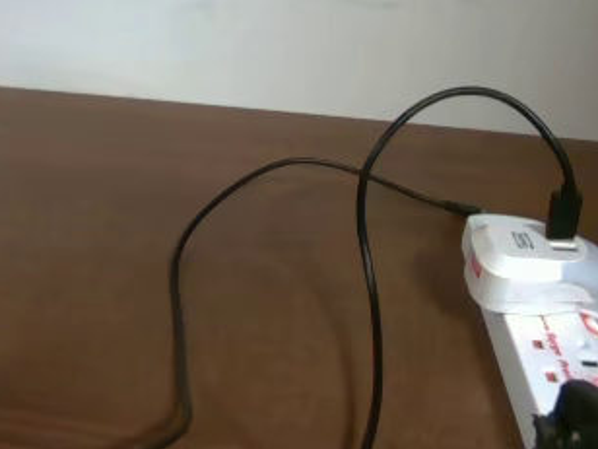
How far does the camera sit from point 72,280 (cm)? approx. 38.1 centimetres
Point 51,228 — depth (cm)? approx. 42.4 centimetres
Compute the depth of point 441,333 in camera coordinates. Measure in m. approx. 0.380 metres
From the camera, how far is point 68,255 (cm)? approx. 40.1 centimetres
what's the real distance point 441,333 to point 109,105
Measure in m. approx. 0.390 metres
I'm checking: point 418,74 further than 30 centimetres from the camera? yes
